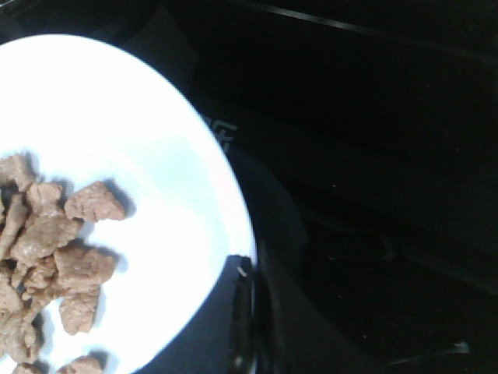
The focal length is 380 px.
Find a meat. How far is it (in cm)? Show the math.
Location: (94, 204)
Edges: (65, 205), (116, 199)
Size in the image = √((116 - 65)² + (205 - 199)²) = 51 px
Physical size ≈ 2.1 cm
Distance from the camera = focal length × physical size / size in the image = 380 × 2.1 / 51 = 15.6 cm
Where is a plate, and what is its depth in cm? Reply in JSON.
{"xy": [89, 111], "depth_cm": 14.1}
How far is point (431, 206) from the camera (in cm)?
16.6
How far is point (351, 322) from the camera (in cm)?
16.7
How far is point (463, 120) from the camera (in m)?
0.169
